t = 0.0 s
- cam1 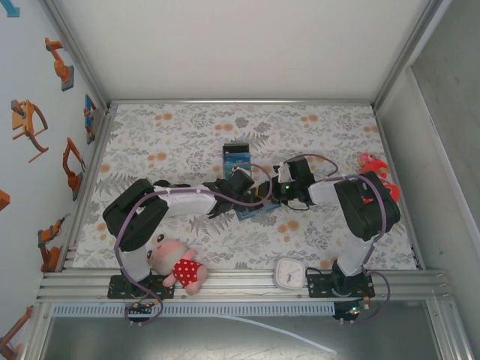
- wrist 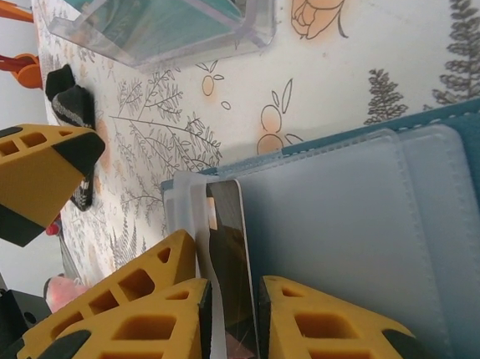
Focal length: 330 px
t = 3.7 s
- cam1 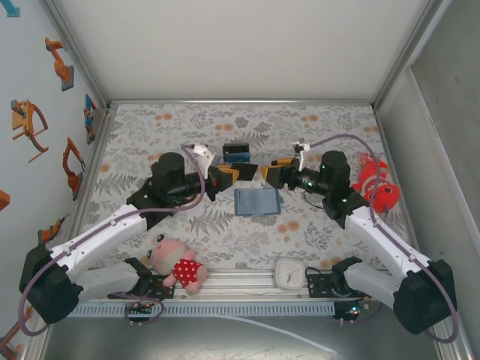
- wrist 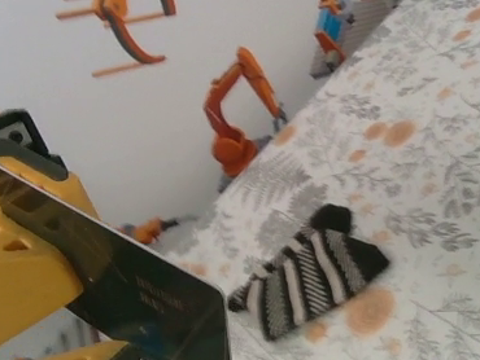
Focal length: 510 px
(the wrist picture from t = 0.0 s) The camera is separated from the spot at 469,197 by 6 cm.
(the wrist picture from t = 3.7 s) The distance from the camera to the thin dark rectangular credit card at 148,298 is 13 cm.
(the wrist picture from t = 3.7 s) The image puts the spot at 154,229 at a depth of 82 cm.
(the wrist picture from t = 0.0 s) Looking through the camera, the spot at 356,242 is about 8 cm away.
